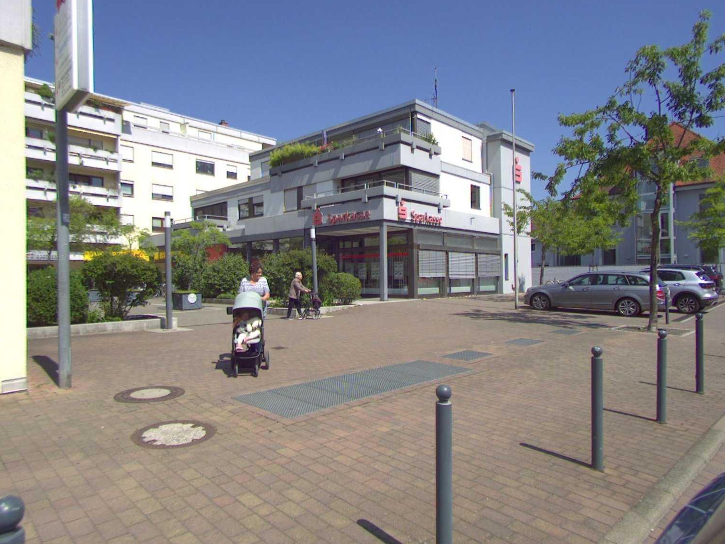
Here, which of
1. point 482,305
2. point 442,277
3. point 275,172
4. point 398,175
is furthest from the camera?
point 275,172

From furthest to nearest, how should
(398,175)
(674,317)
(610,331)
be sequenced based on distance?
(398,175), (674,317), (610,331)

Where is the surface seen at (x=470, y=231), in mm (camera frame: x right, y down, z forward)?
(5820, -2115, 26617)

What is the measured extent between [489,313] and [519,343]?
6231 mm

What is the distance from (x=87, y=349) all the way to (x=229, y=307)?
3769 mm

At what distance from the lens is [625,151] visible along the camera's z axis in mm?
12301

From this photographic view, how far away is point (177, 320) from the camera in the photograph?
1482 centimetres

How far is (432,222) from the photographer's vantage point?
77.4ft

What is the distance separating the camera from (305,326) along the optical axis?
12.4 meters

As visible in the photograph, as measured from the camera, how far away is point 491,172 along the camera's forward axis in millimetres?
29668

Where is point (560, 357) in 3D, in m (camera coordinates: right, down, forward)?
(3.37, 1.40, 8.52)

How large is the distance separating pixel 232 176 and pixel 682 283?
1444 inches

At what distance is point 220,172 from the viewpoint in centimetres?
4330

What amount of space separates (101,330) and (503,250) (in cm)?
2345

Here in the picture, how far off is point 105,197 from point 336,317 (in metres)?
26.9

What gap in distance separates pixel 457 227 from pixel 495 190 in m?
5.48

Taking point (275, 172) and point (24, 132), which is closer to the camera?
point (24, 132)

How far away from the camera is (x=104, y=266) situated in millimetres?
11542

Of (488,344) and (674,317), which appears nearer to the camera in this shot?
(488,344)

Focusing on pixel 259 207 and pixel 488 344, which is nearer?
pixel 488 344

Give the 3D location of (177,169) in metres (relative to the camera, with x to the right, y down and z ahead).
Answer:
(-16.09, -8.57, 40.00)

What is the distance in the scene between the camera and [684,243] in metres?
35.7

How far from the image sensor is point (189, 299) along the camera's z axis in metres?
20.4
